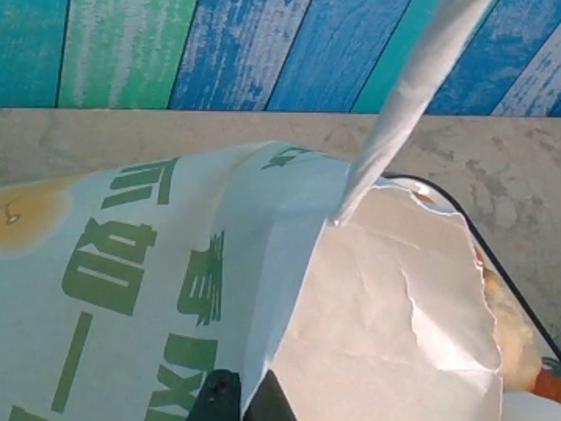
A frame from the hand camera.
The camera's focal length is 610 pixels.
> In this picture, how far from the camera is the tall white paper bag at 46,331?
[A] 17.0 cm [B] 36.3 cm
A
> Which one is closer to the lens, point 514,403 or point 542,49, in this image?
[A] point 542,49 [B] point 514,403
B
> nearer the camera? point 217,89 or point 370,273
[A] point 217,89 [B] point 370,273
B
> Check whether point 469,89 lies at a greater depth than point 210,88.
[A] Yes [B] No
A
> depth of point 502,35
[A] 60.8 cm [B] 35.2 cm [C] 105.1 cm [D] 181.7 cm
A
